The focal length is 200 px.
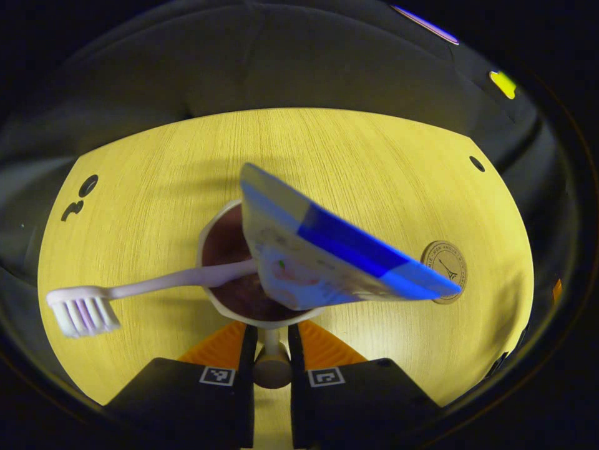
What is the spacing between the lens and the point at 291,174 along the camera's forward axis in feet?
0.789

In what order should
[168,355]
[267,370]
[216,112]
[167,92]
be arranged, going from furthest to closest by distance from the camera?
[216,112], [167,92], [168,355], [267,370]

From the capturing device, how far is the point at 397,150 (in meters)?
0.289

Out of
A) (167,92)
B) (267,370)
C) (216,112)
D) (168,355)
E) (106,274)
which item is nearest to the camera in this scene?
(267,370)

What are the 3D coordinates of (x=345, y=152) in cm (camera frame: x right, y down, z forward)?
(7.0, -11.8, 26.8)

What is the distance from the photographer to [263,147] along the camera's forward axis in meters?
0.258

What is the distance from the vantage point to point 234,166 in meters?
0.238

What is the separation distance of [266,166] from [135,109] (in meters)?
0.263

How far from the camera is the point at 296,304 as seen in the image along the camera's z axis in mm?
78

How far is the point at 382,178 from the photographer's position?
0.833 ft

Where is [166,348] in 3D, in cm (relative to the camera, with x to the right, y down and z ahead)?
(-13.2, 14.6, 13.3)

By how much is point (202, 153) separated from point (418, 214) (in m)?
0.314

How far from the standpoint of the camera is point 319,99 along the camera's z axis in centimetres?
27.5

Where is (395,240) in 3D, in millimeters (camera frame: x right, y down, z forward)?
(114, 19, 216)

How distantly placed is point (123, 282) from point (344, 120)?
433mm

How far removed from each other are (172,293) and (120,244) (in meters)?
0.108

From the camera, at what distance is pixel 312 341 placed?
0.094 metres

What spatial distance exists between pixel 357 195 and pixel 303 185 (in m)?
0.067

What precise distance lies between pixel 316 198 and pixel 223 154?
0.146m

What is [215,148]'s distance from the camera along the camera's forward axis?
250 millimetres

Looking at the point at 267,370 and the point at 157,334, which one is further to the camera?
the point at 157,334

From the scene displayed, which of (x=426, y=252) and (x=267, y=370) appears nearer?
(x=267, y=370)

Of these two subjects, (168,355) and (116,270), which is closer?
(168,355)
